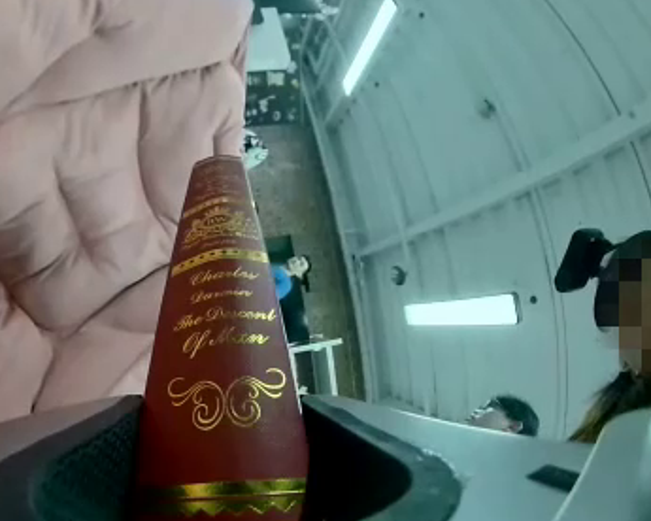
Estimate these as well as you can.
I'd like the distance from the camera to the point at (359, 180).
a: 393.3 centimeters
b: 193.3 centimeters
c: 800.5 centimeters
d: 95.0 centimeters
a: 393.3 centimeters
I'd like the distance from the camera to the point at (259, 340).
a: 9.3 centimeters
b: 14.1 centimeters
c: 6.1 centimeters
a: 9.3 centimeters
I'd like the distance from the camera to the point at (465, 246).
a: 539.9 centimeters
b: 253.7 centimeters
b: 253.7 centimeters
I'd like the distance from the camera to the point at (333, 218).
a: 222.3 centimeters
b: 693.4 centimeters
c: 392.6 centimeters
c: 392.6 centimeters
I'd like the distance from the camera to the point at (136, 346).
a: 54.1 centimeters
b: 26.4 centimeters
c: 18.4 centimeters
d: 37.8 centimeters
d: 37.8 centimeters
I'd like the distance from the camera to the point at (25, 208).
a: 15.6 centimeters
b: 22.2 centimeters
b: 22.2 centimeters
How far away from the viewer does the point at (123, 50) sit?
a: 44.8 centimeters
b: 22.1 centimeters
b: 22.1 centimeters
